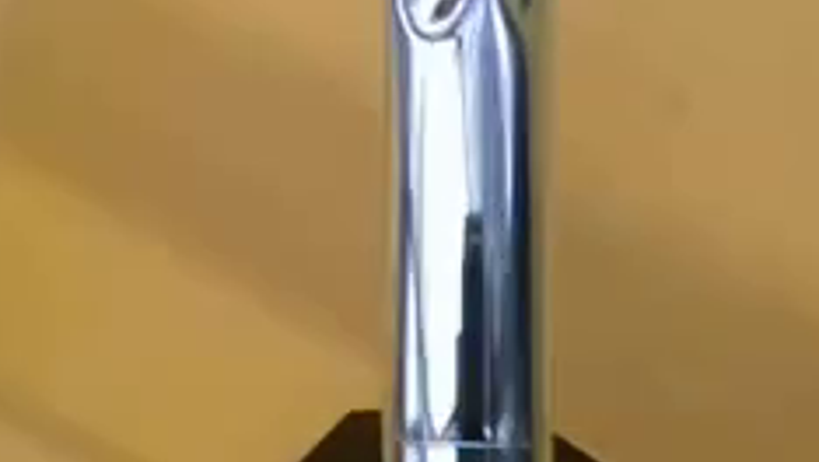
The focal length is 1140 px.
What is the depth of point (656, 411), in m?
0.172
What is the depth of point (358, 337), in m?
0.183
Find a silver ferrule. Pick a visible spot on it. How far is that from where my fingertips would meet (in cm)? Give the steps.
Where the fingertips would meet: at (450, 460), depth ≈ 10.9 cm
Silver ferrule: at (470, 1), depth ≈ 8.2 cm
Ahead = object depth - fingertip depth = 8.2 - 10.9 = -2.7 cm
Right of the fingertips ≈ -0.1 cm
Down from the fingertips ≈ -3.8 cm
Distance = sqrt(ahead^2 + right^2 + down^2) = sqrt((-2.7)^2 + (-0.1)^2 + (-3.8)^2) = 4.7 cm
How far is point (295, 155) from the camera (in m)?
0.179
